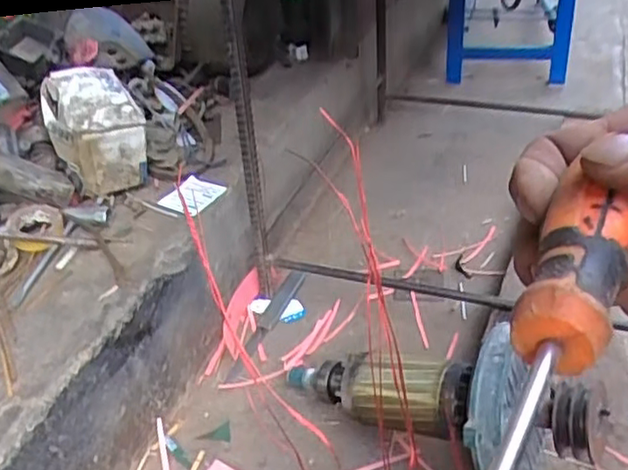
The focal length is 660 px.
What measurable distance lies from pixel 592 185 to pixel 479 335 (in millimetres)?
670

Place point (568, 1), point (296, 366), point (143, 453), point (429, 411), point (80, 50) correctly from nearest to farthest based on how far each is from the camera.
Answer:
point (429, 411), point (143, 453), point (296, 366), point (80, 50), point (568, 1)

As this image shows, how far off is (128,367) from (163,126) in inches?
17.79

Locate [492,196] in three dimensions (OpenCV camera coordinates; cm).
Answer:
(30.4, -6.5, 111.9)

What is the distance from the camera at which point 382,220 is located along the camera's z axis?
1114 millimetres

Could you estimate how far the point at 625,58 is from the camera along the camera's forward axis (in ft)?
5.856

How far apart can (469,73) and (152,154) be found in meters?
0.767

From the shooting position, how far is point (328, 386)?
0.770 m

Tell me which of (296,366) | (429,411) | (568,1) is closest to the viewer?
(429,411)

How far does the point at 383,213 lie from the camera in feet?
3.682

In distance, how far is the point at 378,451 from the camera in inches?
29.13

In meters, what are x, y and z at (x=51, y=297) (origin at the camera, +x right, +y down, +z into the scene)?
(-0.291, 0.069, 0.728)

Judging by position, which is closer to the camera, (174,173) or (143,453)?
(143,453)

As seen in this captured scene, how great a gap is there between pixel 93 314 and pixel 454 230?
1.967ft

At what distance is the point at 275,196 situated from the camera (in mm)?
996

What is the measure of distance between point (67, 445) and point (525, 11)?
1.190m

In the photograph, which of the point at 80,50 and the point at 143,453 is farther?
the point at 80,50

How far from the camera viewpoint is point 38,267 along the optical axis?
0.774 m

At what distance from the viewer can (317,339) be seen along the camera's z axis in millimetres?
913

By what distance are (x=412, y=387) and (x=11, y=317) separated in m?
0.430

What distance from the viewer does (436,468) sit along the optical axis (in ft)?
2.334

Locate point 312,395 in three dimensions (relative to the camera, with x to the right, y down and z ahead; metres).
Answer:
(-0.002, 0.195, 0.797)

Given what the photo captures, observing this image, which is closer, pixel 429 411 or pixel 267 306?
pixel 429 411
